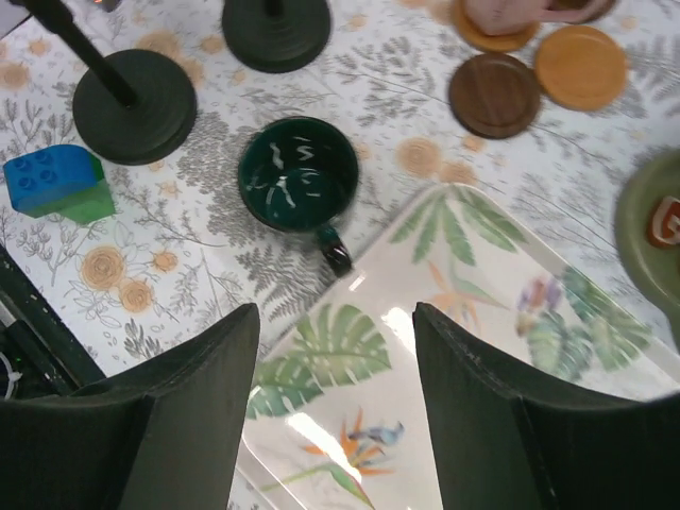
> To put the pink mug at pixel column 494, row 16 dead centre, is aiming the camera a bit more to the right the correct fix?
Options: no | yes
yes
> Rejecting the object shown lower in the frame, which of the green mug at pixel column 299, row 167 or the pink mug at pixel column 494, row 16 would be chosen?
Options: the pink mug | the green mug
the pink mug
